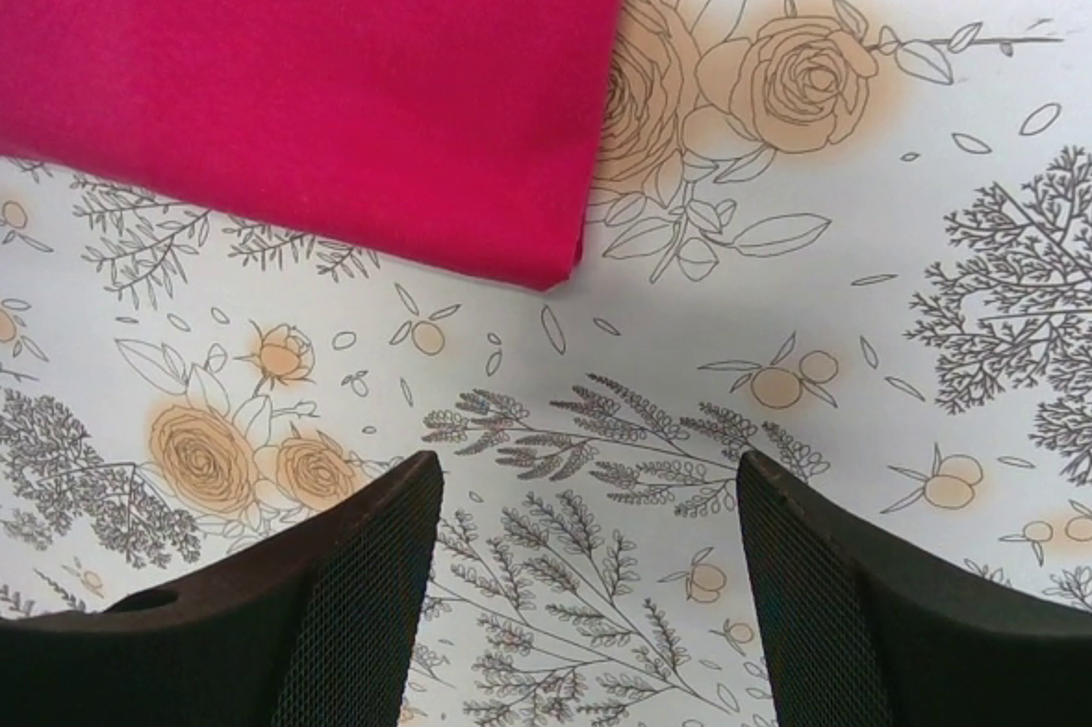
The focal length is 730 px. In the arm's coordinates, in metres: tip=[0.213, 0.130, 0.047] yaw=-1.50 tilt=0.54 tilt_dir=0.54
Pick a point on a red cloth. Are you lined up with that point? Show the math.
Red cloth: at (384, 86)
Spot straight below the gripper: (628, 394)
Error right in the picture ≈ -0.052 m
Error up in the picture ≈ 0.072 m
Picture right, in the arm's axes = (cos(yaw), sin(yaw)) = (cos(-1.50), sin(-1.50)) = (0.071, -0.997)
Picture up, in the arm's axes = (-sin(yaw), cos(yaw)) = (0.997, 0.071)
Move = error right · picture right + error up · picture up = -0.052 · (0.071, -0.997) + 0.072 · (0.997, 0.071) = (0.068, 0.057) m
Goal = tip + move = (0.213, 0.130) + (0.068, 0.057) = (0.281, 0.187) m
Length of the move = √(0.068² + 0.057²) = 0.089 m
Lined up (within 0.02 m)? 0.089 ≥ 0.02, so no
